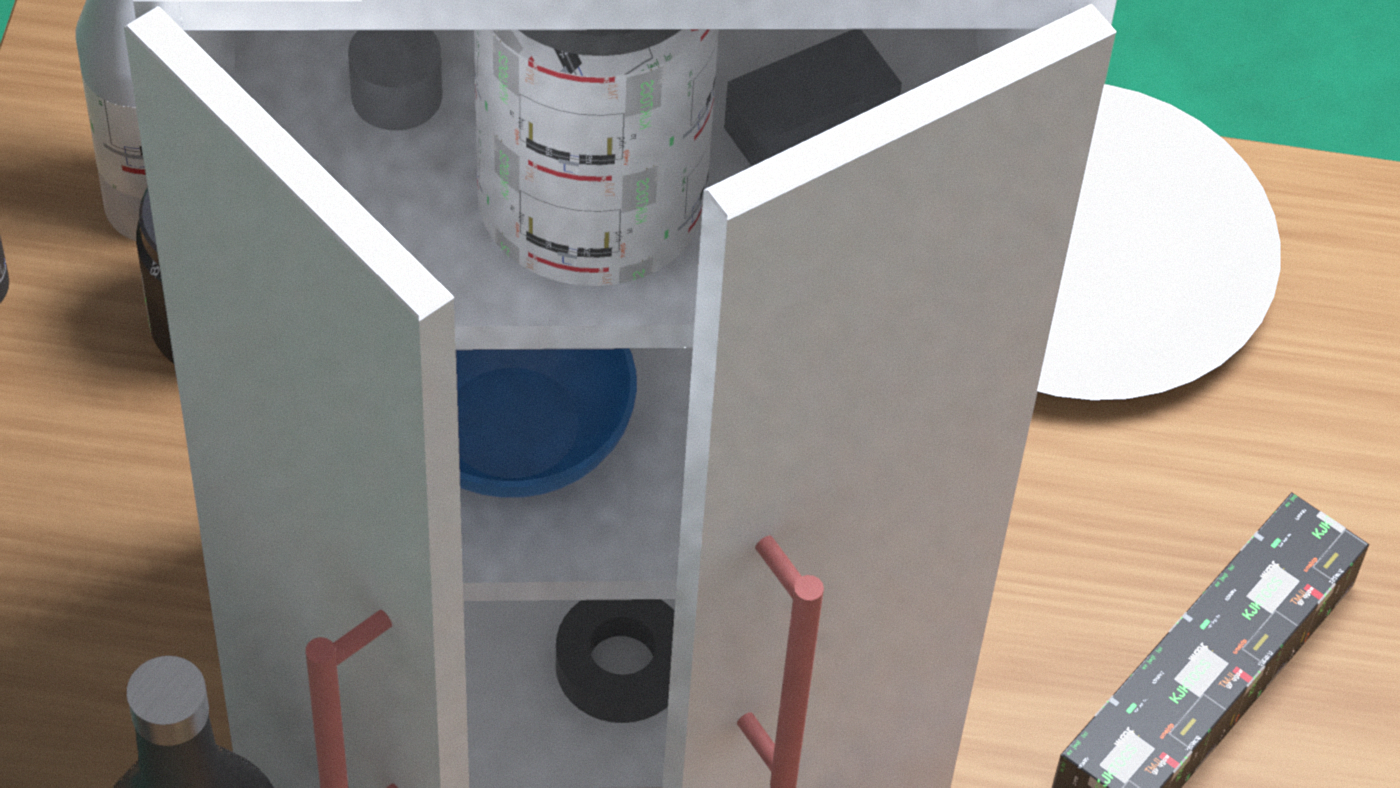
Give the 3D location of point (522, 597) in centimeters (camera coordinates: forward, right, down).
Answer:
(147.0, -7.6, 8.8)

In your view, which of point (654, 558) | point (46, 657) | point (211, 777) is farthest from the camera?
point (46, 657)

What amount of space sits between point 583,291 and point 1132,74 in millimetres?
1448

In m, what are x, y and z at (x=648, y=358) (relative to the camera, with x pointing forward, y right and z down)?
(1.528, -0.023, -0.016)

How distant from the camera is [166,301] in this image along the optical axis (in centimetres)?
126.2

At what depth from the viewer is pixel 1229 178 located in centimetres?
183.5

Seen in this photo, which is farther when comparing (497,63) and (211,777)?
(211,777)

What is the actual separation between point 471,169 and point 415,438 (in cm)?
23.4

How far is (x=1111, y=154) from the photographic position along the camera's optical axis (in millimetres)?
1855

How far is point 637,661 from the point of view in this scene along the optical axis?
165.8 centimetres

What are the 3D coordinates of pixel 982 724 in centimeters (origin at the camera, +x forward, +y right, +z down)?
(166.3, 13.7, 16.1)

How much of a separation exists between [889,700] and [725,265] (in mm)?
406

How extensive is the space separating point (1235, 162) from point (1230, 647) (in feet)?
1.027

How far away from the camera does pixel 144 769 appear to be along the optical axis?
1347 mm

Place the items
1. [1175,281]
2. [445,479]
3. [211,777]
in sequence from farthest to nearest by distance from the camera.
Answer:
1. [1175,281]
2. [211,777]
3. [445,479]

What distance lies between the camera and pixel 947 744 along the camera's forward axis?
155.8cm

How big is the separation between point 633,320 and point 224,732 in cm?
43.7

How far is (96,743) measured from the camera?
5.373 feet

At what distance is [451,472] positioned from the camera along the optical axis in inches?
45.59

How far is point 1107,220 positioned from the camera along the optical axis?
6.020 feet

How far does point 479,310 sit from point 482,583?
0.190 metres

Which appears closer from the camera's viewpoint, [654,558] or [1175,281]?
[654,558]

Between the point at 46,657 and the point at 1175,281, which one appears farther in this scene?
the point at 1175,281
